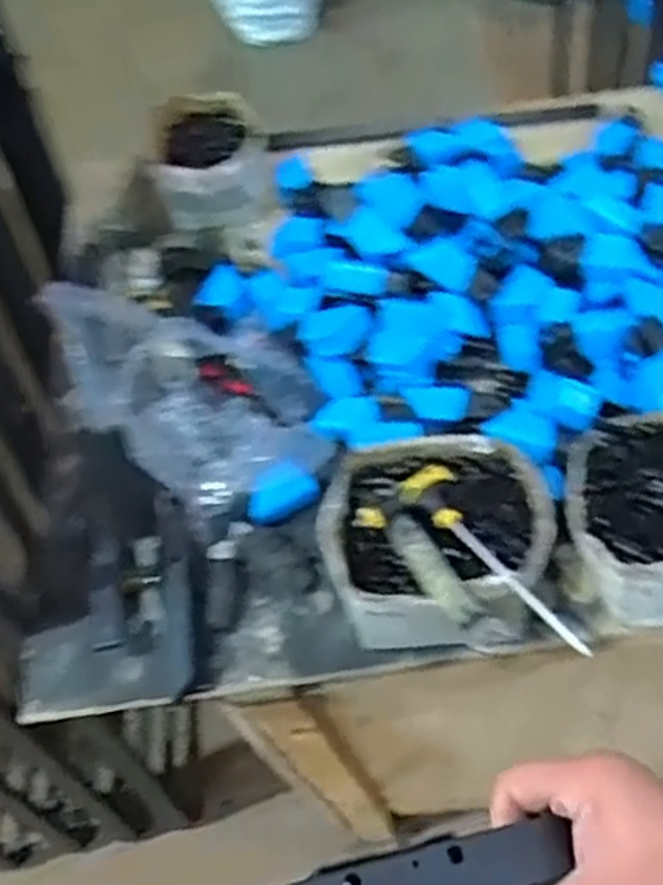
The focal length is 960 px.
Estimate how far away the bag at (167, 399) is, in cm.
81.6
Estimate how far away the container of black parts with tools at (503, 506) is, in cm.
72.4
